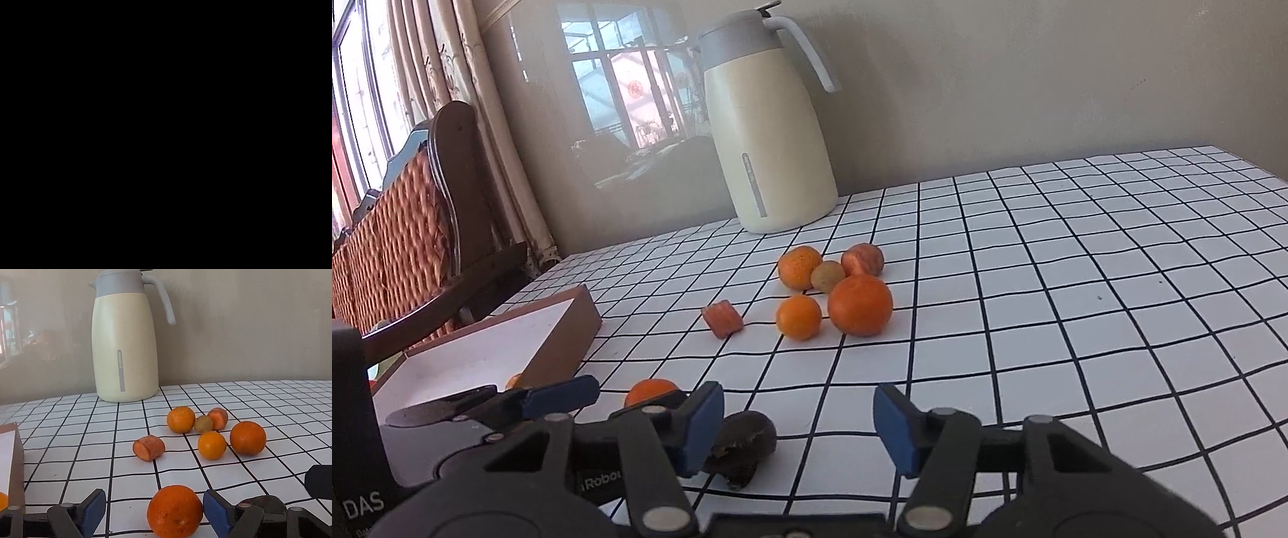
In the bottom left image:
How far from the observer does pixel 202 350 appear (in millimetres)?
593

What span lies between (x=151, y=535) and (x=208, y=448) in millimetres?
116

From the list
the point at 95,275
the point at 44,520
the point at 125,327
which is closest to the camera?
the point at 44,520

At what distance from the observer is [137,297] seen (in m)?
0.425

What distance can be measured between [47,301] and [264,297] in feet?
1.824

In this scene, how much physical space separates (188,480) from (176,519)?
8.4 cm

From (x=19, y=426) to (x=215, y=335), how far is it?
1.609 ft

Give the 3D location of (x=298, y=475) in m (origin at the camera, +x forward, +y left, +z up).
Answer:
(0.215, -0.139, -0.070)

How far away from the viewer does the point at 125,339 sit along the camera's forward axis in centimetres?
42.8

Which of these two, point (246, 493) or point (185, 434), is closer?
point (246, 493)

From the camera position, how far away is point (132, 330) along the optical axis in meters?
0.431

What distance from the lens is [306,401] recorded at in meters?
0.445

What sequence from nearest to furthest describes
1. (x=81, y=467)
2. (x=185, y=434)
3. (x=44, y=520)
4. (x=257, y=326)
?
(x=44, y=520) → (x=81, y=467) → (x=185, y=434) → (x=257, y=326)

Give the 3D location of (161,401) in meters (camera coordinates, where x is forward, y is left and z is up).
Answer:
(0.461, 0.008, 0.004)

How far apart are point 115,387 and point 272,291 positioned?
50.1cm

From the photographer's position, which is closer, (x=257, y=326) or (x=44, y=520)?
(x=44, y=520)

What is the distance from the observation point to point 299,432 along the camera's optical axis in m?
0.310

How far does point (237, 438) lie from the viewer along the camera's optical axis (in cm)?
25.2

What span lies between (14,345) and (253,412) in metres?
0.576

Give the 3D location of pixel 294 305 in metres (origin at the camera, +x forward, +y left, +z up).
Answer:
(0.589, -0.371, 0.295)

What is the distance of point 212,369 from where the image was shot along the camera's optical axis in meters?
0.609

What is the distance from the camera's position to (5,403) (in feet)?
1.812

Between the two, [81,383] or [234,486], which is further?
[81,383]
